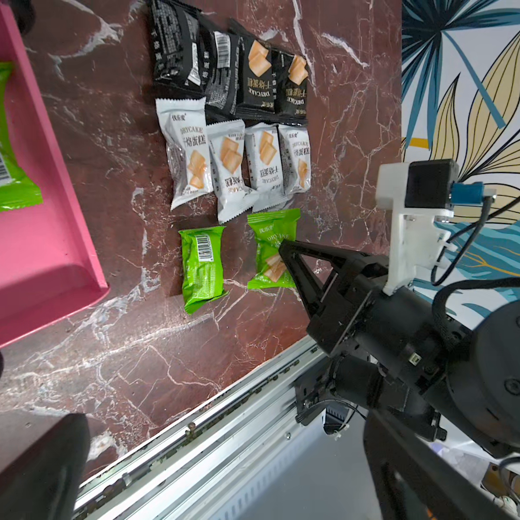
Should the arm shift up or down, in the image from its camera, to be aimed at the pink drawer located at (76, 211)? Answer in a sentence. To point straight at the pink drawer located at (76, 211), the robot's hand shifts in its camera picture up.
How far in front of the end effector tip, along its axis, is the pink drawer located at (76, 211)? Answer in a sentence. Measured along the approach axis, the fingertips are short of the pink drawer located at (76, 211) by 12.1 cm.
can u tell if the pink drawer located at (76, 211) is left or right of gripper
Answer in a sentence. Aligning the TCP with the pink drawer located at (76, 211) requires a shift to the left.
